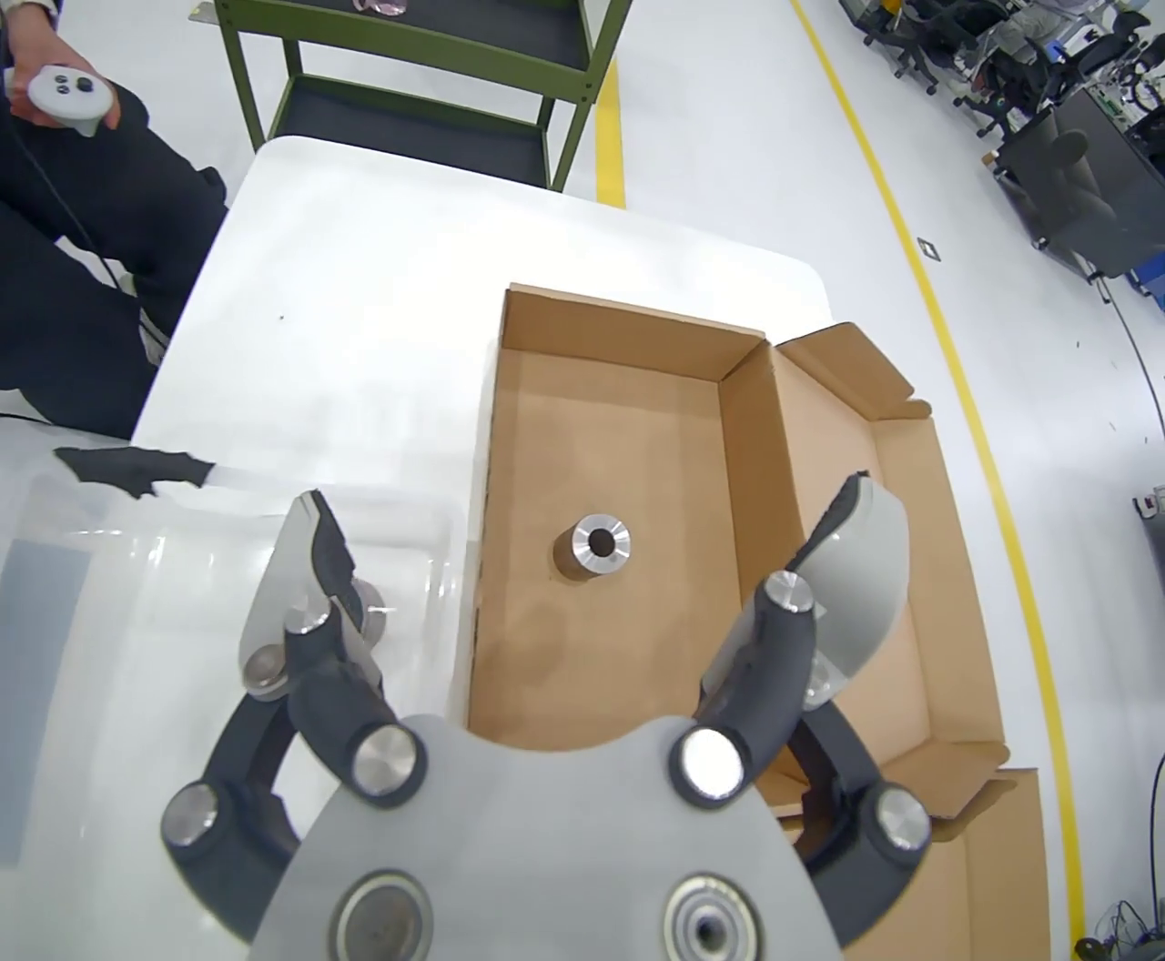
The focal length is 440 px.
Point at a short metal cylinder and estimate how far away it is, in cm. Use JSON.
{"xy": [592, 549], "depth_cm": 27.8}
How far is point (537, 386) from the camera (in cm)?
34.9
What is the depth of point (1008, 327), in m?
1.694
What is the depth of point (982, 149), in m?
2.342
